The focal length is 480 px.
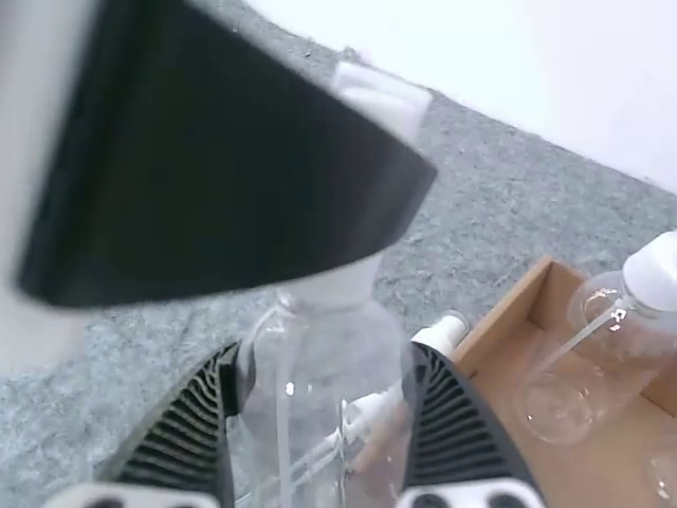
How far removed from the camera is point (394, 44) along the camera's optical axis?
567 mm

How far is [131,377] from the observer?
26.9cm

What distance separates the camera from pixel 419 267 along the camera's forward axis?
403mm

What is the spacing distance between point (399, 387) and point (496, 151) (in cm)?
45.1

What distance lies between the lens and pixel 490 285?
15.65 inches

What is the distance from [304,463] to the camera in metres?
0.113

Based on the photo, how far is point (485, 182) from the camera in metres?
0.488

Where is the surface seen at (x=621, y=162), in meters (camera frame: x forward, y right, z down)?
(0.482, 0.275, -0.093)

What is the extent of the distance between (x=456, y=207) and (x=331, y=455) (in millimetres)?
376

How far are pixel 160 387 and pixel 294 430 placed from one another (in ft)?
0.595

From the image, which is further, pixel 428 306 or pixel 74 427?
pixel 428 306

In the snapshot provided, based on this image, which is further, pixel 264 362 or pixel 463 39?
pixel 463 39

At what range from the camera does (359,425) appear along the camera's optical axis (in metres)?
0.113

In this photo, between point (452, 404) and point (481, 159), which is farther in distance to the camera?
point (481, 159)

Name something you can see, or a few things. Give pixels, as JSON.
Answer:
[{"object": "clear bottle", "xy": [317, 382]}]

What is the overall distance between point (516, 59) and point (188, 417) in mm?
503

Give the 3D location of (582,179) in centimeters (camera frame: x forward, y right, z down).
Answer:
(49.4, 24.1, -7.8)

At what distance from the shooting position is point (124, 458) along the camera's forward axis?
0.081 metres
